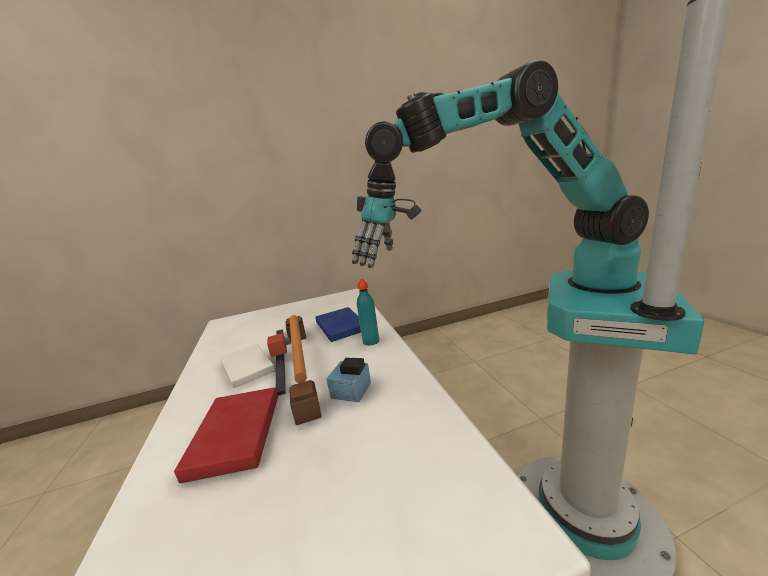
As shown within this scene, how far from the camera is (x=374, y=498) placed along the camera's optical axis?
0.535m

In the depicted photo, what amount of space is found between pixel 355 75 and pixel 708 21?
1.887 metres

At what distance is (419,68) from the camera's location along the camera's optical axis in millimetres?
2101

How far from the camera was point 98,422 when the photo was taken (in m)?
2.036

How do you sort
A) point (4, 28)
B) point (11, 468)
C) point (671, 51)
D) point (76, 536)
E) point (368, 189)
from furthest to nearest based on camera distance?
1. point (671, 51)
2. point (11, 468)
3. point (4, 28)
4. point (76, 536)
5. point (368, 189)

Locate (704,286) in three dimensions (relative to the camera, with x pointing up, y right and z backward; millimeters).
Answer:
(11, 2289, -2285)

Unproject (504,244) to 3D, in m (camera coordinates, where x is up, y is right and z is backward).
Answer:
(0.365, 1.012, -2.686)

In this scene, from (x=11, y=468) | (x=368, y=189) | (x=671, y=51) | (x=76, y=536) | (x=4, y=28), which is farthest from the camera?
(x=671, y=51)

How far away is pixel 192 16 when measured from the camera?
169.1 centimetres

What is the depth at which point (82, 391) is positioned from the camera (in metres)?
2.028

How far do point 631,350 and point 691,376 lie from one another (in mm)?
1464

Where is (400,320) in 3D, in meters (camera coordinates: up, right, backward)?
(-0.263, 0.133, -2.586)

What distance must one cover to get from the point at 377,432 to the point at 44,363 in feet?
7.830

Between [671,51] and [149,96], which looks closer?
[149,96]

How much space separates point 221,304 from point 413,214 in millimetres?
1903

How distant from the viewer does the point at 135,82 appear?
5.561 feet

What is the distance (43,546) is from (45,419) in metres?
1.021

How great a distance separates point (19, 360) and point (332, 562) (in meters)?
2.516

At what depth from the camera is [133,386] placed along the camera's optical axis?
2.112 meters

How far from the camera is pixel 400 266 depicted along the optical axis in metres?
2.454

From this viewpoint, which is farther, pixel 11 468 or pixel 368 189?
pixel 11 468

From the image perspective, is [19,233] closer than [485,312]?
Yes

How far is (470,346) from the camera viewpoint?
2.345 metres
